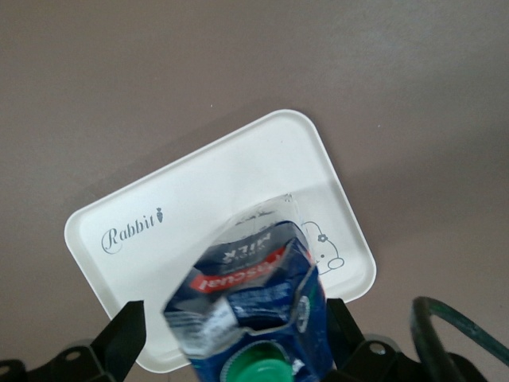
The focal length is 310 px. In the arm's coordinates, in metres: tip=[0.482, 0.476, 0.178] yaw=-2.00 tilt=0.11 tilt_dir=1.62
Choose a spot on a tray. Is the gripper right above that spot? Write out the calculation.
Tray: pixel (135, 242)
Going straight down, the gripper lands at: (236, 304)
Offset right in the picture ≈ -0.140 m
Offset up in the picture ≈ -0.025 m, ignoring height (the point only appears above the landing spot because of the viewpoint)
Picture right, in the arm's axes = (cos(yaw), sin(yaw)) = (cos(-2.00), sin(-2.00)) = (-0.416, -0.909)
Picture up, in the arm's axes = (-sin(yaw), cos(yaw)) = (0.909, -0.416)
Move = offset right * picture right + offset up * picture up = -0.140 * (-0.416, -0.909) + (-0.025) * (0.909, -0.416) = (0.036, 0.138) m
Target = tip + move = (0.482, 0.476) + (0.036, 0.138) = (0.518, 0.614) m
Length of the move = sqrt(0.036^2 + 0.138^2) = 0.143 m
Lined up (within 0.02 m)? 0.143 >= 0.02, so no
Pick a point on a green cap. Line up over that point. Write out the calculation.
Green cap: pixel (262, 362)
Going straight down, the gripper lands at: (236, 304)
Offset right in the picture ≈ 0.017 m
Offset up in the picture ≈ -0.001 m
Picture right, in the arm's axes = (cos(yaw), sin(yaw)) = (cos(-2.00), sin(-2.00)) = (-0.416, -0.909)
Picture up, in the arm's axes = (-sin(yaw), cos(yaw)) = (0.909, -0.416)
Move = offset right * picture right + offset up * picture up = 0.017 * (-0.416, -0.909) + (-0.001) * (0.909, -0.416) = (-0.008, -0.015) m
Target = tip + move = (0.482, 0.476) + (-0.008, -0.015) = (0.474, 0.461) m
Length of the move = sqrt((-0.008)^2 + (-0.015)^2) = 0.017 m
Lined up before the move (within 0.02 m)? 0.017 < 0.02, so yes
